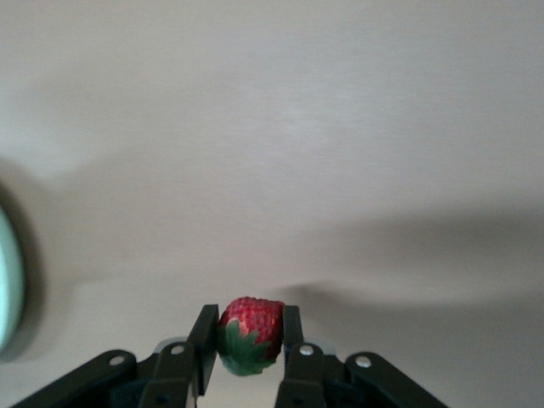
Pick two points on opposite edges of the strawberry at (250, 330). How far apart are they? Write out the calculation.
Physical span ≈ 3.1 cm
Edges: (248, 374), (252, 297)
Span in pixels = sqrt((252 - 248)^2 + (374 - 297)^2) = 77 px
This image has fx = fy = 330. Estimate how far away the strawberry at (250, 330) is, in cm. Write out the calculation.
Distance from the camera = focal length * physical span / span in pixels = 330 * 3.1 / 77 = 13.3 cm
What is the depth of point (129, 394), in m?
0.104
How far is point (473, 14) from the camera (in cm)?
16.2
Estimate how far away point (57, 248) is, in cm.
27.4
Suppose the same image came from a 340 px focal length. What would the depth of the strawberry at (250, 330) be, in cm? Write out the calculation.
Distance from the camera = focal length * physical span / span in pixels = 340 * 3.1 / 77 = 13.7 cm
